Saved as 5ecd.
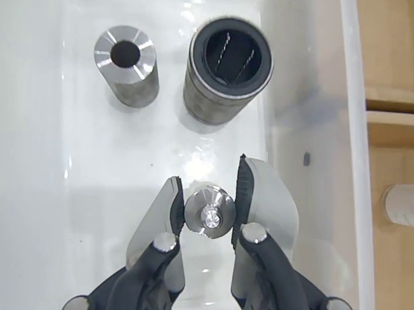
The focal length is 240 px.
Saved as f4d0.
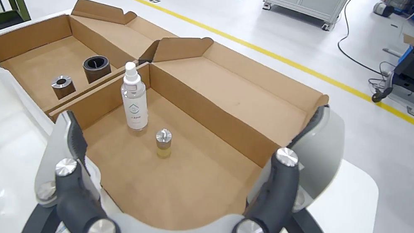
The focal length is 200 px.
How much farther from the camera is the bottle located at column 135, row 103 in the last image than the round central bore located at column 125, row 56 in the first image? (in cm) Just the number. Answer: 17.1
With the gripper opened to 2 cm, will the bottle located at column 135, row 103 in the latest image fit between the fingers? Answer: No.
